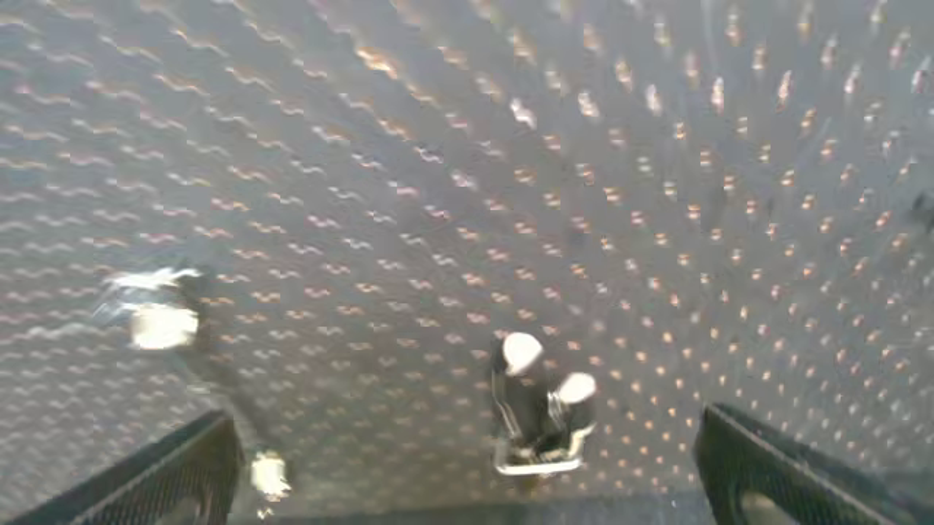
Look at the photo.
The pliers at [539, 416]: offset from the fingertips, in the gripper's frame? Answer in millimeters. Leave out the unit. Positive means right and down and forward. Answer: (40, 137, 148)
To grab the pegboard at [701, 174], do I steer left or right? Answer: right
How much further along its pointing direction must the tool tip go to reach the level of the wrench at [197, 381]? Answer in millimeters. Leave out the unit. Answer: 132
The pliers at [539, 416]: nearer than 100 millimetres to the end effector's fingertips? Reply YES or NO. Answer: NO
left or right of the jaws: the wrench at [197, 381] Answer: left
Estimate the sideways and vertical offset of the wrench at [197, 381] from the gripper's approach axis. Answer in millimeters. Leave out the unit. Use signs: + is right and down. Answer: (-159, 108)
